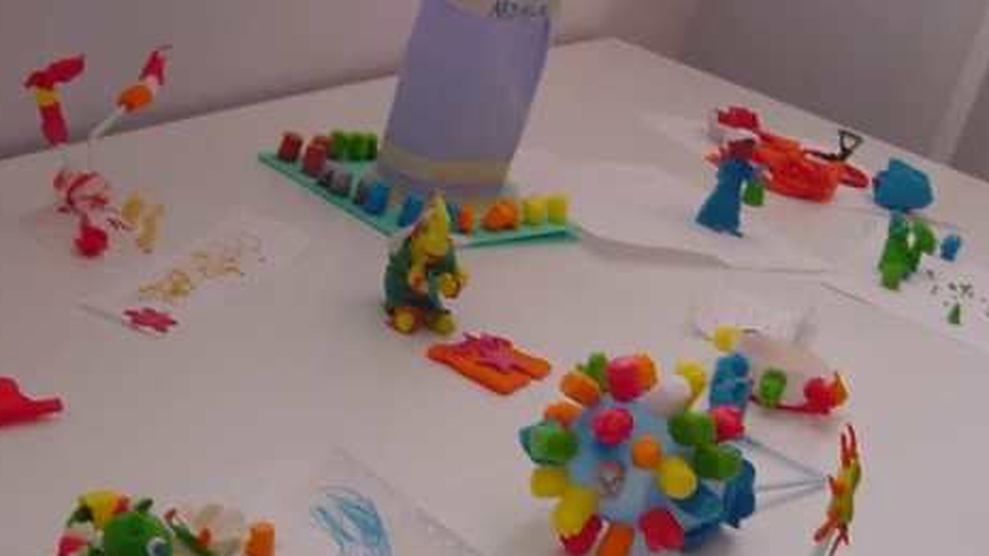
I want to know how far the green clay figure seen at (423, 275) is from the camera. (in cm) I'd estimate 121.6 cm.
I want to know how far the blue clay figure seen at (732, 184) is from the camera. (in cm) I'd estimate 153.0 cm.
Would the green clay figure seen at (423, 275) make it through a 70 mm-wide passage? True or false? true
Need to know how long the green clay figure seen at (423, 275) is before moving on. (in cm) I'd say 7.9 cm.
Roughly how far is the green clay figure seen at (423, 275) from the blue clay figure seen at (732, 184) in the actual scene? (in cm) My estimate is 39.9 cm.
